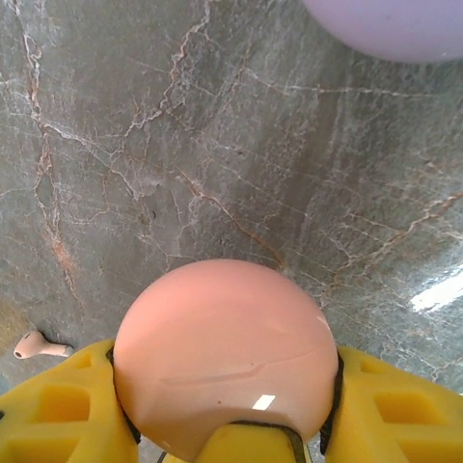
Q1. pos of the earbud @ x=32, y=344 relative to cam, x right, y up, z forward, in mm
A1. (-114, -65, 209)

